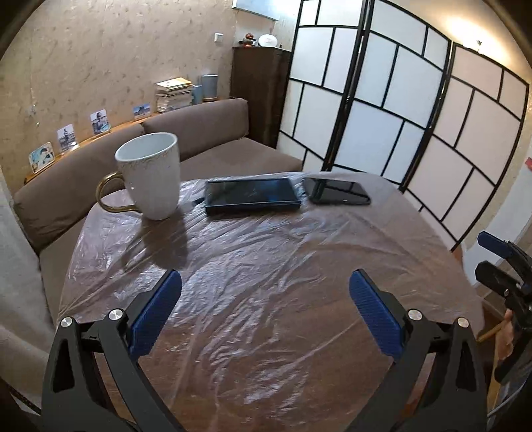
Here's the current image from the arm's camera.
1. What's nearer the camera in this picture, the black tablet seen at (246,194) or the gold handle seen at (113,176)?
The gold handle.
